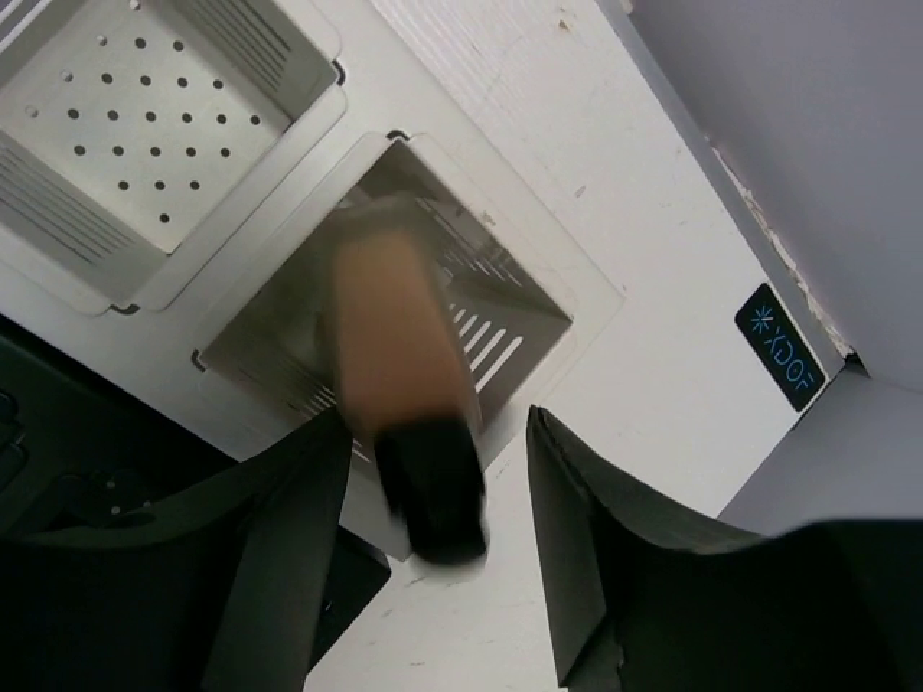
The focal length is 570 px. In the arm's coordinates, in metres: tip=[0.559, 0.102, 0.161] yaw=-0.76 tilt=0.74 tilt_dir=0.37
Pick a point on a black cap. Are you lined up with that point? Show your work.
Black cap: at (427, 454)
Where the gripper would land if lowered vertically: (438, 417)
Offset right in the picture ≈ -0.013 m
Offset up in the picture ≈ 0.003 m
Picture right, in the arm's axes = (cos(yaw), sin(yaw)) = (cos(-0.76), sin(-0.76)) = (0.725, -0.689)
Picture up, in the arm's axes = (-sin(yaw), cos(yaw)) = (0.689, 0.725)
Move = offset right * picture right + offset up * picture up = -0.013 * (0.725, -0.689) + 0.003 * (0.689, 0.725) = (-0.007, 0.011) m
Target = tip + move = (0.559, 0.102) + (-0.007, 0.011) = (0.552, 0.113) m
Length of the move = sqrt((-0.007)^2 + 0.011^2) = 0.013 m
Lined up (within 0.02 m)? 0.013 < 0.02, so yes
